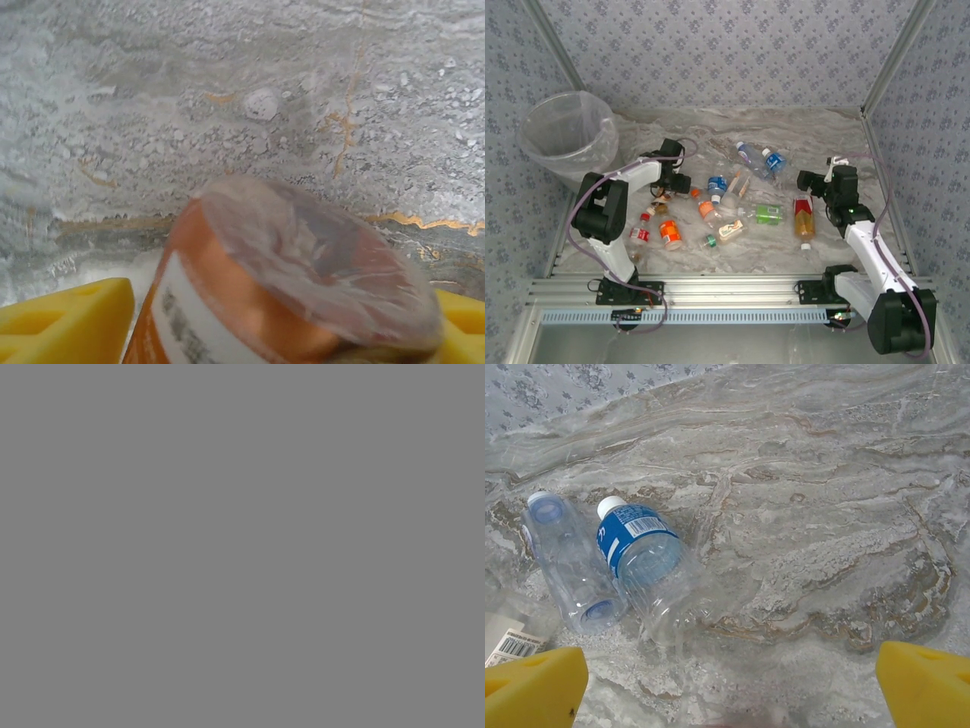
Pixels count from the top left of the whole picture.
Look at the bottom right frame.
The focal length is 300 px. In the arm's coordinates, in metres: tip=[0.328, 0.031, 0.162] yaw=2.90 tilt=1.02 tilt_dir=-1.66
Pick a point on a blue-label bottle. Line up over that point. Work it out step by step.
Blue-label bottle: at (644, 565)
Going straight down, the gripper lands at: (781, 697)
Error right in the image ≈ -0.099 m
Error up in the image ≈ 0.101 m
Image right, in the arm's axes = (cos(yaw), sin(yaw)) = (cos(2.90), sin(2.90)) = (-0.971, 0.239)
Image up, in the arm's axes = (-sin(yaw), cos(yaw)) = (-0.239, -0.971)
Move = error right × image right + error up × image up = -0.099 × (-0.971, 0.239) + 0.101 × (-0.239, -0.971) = (0.072, -0.122) m
Goal = tip + move = (0.328, 0.031) + (0.072, -0.122) = (0.400, -0.091) m
Length of the move = √(0.072² + (-0.122)²) = 0.142 m
Lined up to begin with (within 0.02 m)? 0.142 ≥ 0.02, so no
